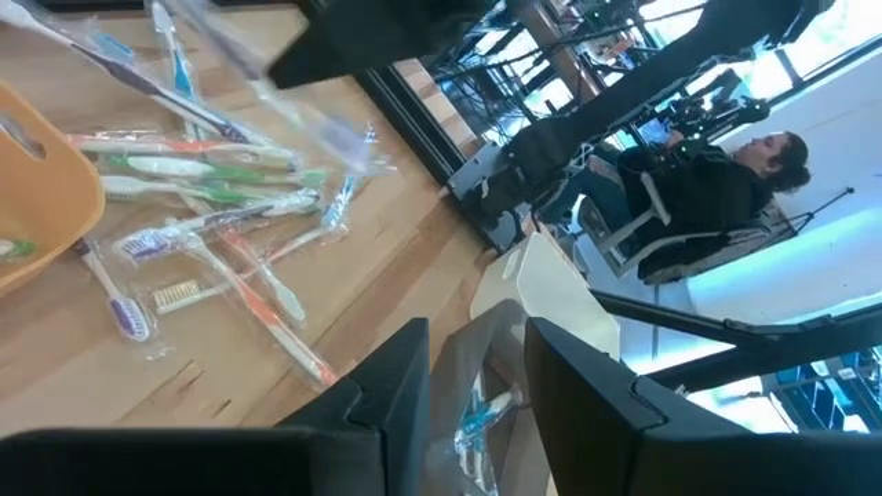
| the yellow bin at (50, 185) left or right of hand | left |
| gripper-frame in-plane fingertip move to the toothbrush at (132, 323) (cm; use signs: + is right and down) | -21, 8 |
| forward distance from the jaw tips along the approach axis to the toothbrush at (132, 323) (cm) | 15 |
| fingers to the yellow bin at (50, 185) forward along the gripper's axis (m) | 0.15 |
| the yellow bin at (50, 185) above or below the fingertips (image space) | above |
